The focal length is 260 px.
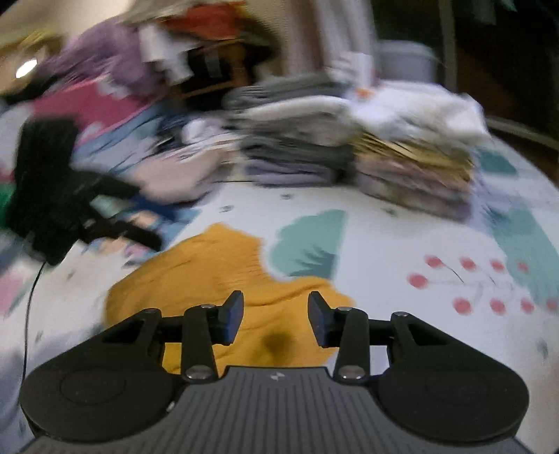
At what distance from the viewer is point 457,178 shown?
12.34 inches

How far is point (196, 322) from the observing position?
8.4 centimetres

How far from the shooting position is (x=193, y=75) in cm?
101.0

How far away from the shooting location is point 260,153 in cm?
54.0

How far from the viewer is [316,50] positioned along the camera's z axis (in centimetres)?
85.7

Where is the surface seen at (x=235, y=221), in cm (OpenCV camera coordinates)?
(-6.6, -1.8, 43.5)

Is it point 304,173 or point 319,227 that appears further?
point 304,173

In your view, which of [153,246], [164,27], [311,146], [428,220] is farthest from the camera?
[164,27]

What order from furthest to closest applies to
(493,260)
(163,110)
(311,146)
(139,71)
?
(163,110), (139,71), (311,146), (493,260)

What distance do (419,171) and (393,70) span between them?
0.86 metres

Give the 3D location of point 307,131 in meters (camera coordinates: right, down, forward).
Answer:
(0.065, -0.198, 0.478)

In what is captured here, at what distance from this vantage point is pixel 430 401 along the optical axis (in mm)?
37

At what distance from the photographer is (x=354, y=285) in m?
0.28

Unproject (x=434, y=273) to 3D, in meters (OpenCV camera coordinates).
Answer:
(0.197, 0.050, 0.273)

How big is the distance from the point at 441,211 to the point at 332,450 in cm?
44.9

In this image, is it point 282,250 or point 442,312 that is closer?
point 442,312

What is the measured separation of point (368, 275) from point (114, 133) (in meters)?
1.19

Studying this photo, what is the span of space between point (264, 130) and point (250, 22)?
3.351ft

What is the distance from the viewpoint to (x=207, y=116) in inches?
47.65

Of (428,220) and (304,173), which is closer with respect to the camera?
(428,220)

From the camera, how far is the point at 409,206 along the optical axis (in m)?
0.41

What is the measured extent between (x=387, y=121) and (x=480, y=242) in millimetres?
239

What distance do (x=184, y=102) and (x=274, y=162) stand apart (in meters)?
0.91
